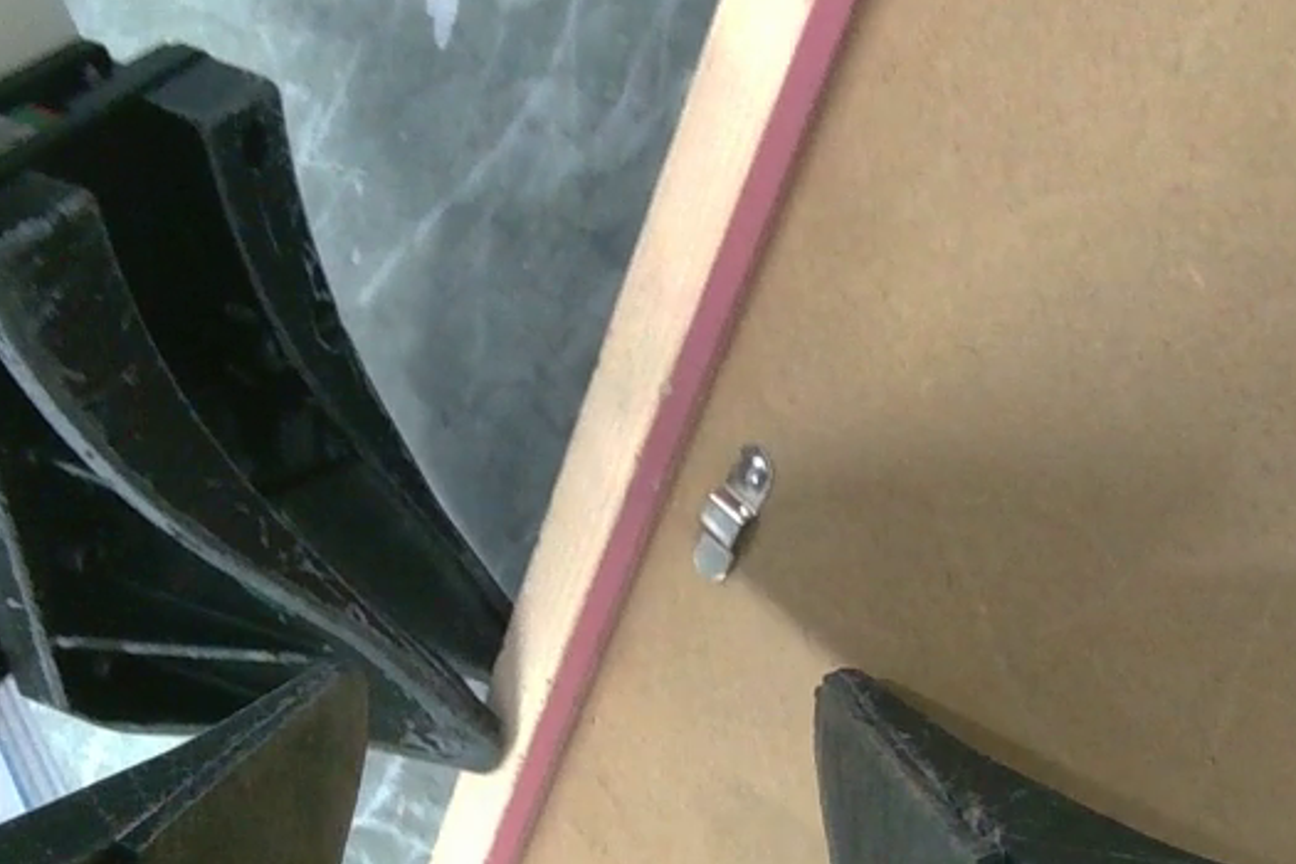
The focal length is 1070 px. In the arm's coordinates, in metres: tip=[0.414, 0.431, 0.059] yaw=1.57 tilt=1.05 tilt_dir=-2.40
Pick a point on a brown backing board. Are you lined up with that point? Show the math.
Brown backing board: pixel (1191, 371)
Where the gripper would land if lowered straight down: (748, 648)
Gap right in the picture ≈ 0.063 m
Gap up in the picture ≈ 0.043 m
Picture right, in the arm's axes = (cos(yaw), sin(yaw)) = (cos(1.57), sin(1.57)) = (0.001, 1.000)
Picture up, in the arm's axes = (-sin(yaw), cos(yaw)) = (-1.000, 0.001)
Move = gap right × picture right + gap up × picture up = 0.063 × (0.001, 1.000) + 0.043 × (-1.000, 0.001) = (-0.043, 0.063) m
Goal = tip + move = (0.414, 0.431) + (-0.043, 0.063) = (0.371, 0.494) m
Length of the move = √((-0.043)² + 0.063²) = 0.076 m
Lined up (within 0.02 m)? 0.076 ≥ 0.02, so no
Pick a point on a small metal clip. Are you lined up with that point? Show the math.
Small metal clip: pixel (731, 507)
Where the gripper would land if lowered straight down: (748, 648)
Gap right in the picture ≈ -0.002 m
Gap up in the picture ≈ 0.022 m
Picture right, in the arm's axes = (cos(yaw), sin(yaw)) = (cos(1.57), sin(1.57)) = (0.001, 1.000)
Picture up, in the arm's axes = (-sin(yaw), cos(yaw)) = (-1.000, 0.001)
Move = gap right × picture right + gap up × picture up = -0.002 × (0.001, 1.000) + 0.022 × (-1.000, 0.001) = (-0.022, -0.002) m
Goal = tip + move = (0.414, 0.431) + (-0.022, -0.002) = (0.392, 0.429) m
Length of the move = √((-0.022)² + (-0.002)²) = 0.022 m
Lined up (within 0.02 m)? 0.022 ≥ 0.02, so no
